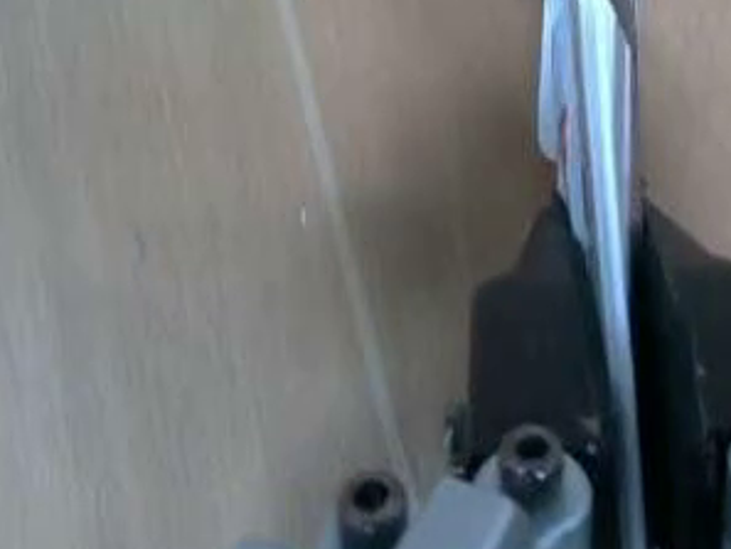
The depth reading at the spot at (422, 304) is 14.2 centimeters.
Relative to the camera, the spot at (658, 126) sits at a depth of 14.0 centimeters.
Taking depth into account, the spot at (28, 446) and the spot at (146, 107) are 5.1 centimeters apart.
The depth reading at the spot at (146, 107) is 16.1 centimeters.
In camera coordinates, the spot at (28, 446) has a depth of 15.1 centimeters.
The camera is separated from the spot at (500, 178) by 14.4 centimeters.
